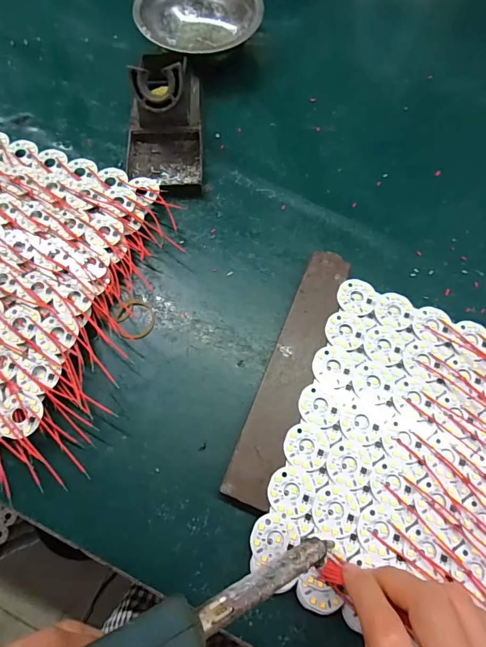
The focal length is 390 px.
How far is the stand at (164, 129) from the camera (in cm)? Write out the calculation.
Edges: (165, 52), (165, 189)
True size ~ 12.6 cm
Size in the image = 189 - 52 = 137 px
Distance = focal length * true size / size in the image = 390 * 12.6 / 137 = 35.9 cm
